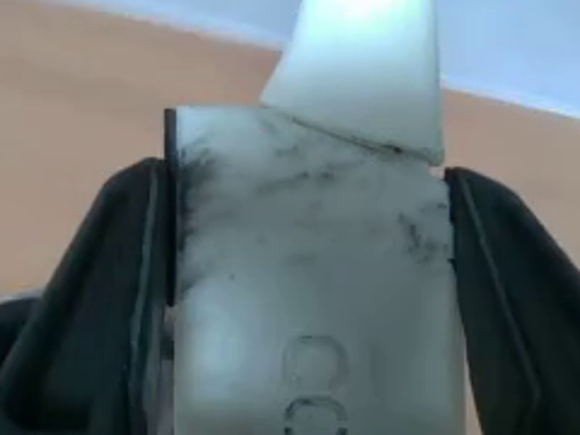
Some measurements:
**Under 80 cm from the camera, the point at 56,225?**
yes

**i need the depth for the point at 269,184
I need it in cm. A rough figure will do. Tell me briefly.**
The point at 269,184 is at a depth of 12 cm.

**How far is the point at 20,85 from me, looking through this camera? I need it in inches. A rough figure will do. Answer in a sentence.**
In this image, the depth of the point at 20,85 is roughly 28 in.

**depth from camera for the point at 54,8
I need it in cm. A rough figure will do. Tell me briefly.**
The depth of the point at 54,8 is 80 cm.

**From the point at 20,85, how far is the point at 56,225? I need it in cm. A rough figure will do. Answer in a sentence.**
A straight line from the point at 20,85 to the point at 56,225 would be 18 cm long.

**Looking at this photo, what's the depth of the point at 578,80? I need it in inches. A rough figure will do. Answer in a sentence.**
The point at 578,80 lies at roughly 26 in from the camera.

